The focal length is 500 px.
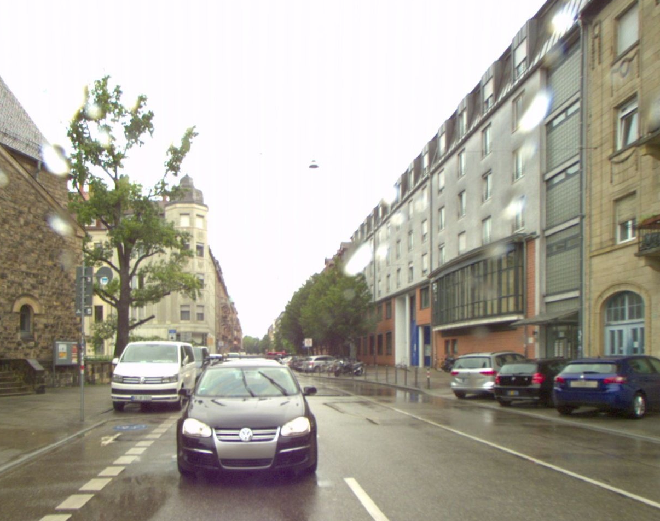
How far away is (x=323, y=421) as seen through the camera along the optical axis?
1177 centimetres

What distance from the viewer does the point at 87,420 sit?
35.3 feet

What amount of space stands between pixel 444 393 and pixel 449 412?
6.49 metres

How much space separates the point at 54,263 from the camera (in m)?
19.5

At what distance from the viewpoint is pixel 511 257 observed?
29043mm

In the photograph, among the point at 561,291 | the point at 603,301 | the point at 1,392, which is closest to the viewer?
the point at 1,392

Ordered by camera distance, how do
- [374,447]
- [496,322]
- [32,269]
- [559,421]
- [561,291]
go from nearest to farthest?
1. [374,447]
2. [559,421]
3. [32,269]
4. [561,291]
5. [496,322]

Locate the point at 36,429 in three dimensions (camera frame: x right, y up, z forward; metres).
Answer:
(-6.38, -3.59, 9.51)

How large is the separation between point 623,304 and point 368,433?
15.8m

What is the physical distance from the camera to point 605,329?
22160 mm

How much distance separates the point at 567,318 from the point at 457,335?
1297 cm

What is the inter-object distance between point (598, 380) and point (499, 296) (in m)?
17.2

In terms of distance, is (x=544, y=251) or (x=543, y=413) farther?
(x=544, y=251)

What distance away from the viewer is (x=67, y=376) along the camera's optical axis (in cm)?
1909

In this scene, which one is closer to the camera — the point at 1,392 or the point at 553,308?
the point at 1,392

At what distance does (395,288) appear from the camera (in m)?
52.1

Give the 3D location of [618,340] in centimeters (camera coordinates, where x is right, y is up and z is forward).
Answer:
(1123, -343, 2163)

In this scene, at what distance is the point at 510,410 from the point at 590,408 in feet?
10.2

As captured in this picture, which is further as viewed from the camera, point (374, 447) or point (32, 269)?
point (32, 269)

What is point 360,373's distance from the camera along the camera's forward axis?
35371 millimetres

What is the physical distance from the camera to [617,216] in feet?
73.1

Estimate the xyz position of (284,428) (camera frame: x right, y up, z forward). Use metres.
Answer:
(-0.55, -2.01, 5.70)

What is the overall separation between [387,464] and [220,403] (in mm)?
2703
